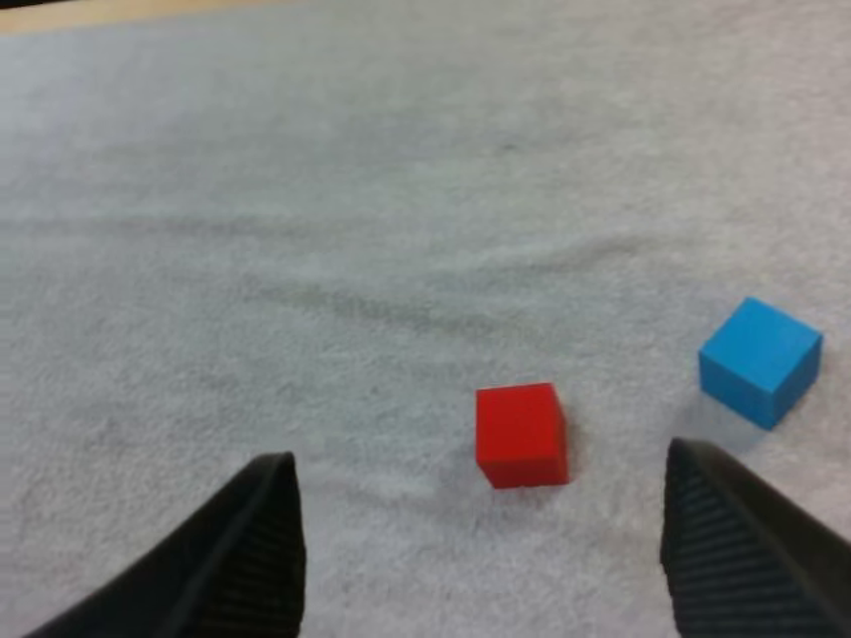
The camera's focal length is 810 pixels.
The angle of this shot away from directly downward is 37°.
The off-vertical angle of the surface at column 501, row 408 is 86°.
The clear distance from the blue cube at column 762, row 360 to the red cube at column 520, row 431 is 6.9 centimeters.
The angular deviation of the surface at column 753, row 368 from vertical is 86°.
